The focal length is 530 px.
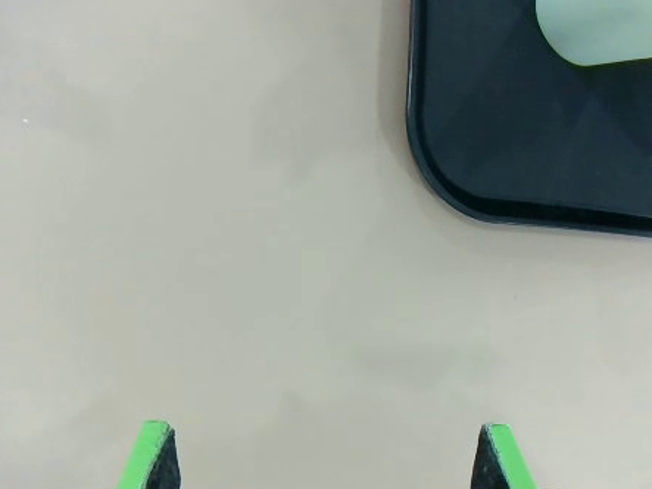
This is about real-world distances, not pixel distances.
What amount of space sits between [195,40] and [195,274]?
130 mm

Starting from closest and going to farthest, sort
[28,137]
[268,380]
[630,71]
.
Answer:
[28,137] < [268,380] < [630,71]

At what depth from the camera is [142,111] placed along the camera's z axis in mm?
273

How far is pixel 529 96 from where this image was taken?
1.030 ft

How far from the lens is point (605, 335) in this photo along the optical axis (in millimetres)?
351

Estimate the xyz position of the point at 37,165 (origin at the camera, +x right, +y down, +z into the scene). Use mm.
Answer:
(-159, -46, 263)

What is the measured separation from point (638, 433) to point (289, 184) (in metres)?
0.347

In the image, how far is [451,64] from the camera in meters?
0.301

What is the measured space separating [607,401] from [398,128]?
10.28 inches

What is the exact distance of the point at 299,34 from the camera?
286 mm

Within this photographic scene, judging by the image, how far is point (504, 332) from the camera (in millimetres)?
331

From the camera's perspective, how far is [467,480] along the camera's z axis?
1.113ft

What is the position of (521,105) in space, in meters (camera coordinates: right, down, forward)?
(0.122, -0.089, 0.313)

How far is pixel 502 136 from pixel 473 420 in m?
0.186

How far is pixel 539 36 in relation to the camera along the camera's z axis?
31.2cm

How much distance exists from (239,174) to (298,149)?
3.5 centimetres

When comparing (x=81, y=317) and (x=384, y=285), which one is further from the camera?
(x=384, y=285)

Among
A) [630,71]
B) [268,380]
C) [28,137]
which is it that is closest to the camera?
[28,137]

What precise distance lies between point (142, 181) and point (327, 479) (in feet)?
0.700

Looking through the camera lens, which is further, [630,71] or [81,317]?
[630,71]

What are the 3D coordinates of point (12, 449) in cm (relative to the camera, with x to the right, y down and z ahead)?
(-19.5, 12.3, 27.2)

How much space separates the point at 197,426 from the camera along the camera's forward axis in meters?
0.296
